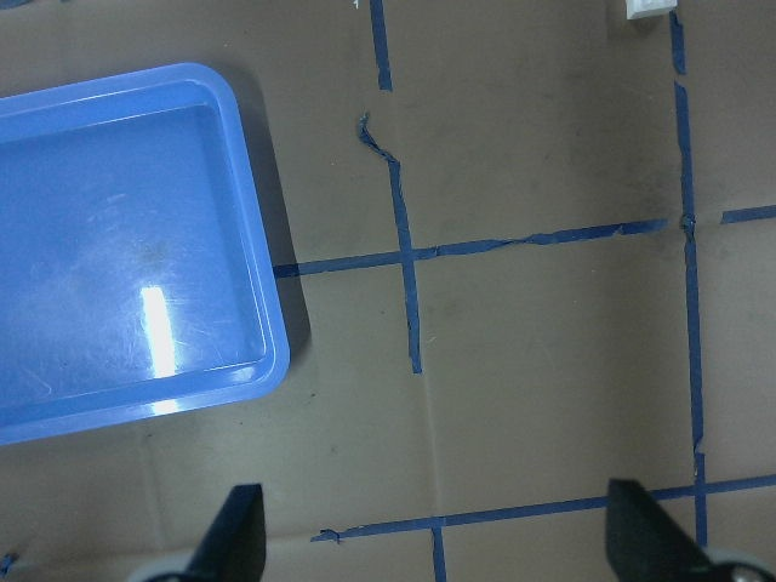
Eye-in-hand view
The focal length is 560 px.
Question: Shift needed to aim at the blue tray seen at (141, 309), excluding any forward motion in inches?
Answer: left by 8.8 inches, then up by 0.5 inches

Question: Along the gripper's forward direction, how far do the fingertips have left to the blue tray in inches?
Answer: 12.4 inches

